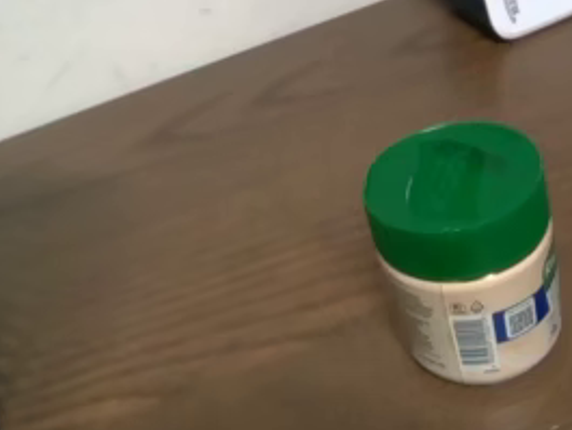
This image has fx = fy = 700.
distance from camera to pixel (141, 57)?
59 centimeters
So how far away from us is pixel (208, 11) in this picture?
58 centimeters
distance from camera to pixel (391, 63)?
51 centimeters
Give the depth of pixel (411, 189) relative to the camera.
25 centimeters
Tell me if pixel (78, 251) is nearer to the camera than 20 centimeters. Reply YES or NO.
NO
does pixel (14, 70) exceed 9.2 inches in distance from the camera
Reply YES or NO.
YES
